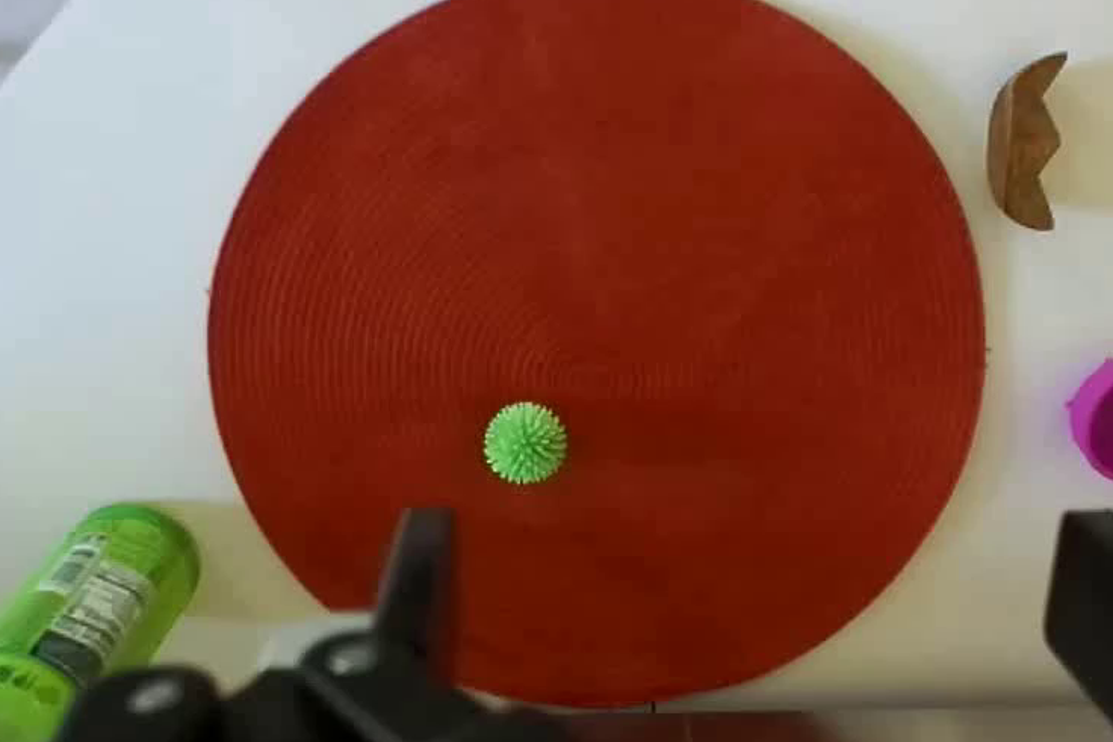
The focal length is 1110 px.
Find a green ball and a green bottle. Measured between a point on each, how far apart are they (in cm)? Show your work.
Green ball: pixel (523, 432), depth: about 51.3 cm
Green bottle: pixel (80, 629), depth: about 46.3 cm
Gap in the image plane: about 20.1 cm
Depth gap = 51.3 - 46.3 = 5.0 cm
Total distance = sqrt(gap in the image plane^2 + depth gap^2) = sqrt(20.1^2 + 5.0^2) = 20.7 cm
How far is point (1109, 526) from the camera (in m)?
0.15
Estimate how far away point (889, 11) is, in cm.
48.4
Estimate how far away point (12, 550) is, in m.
0.58
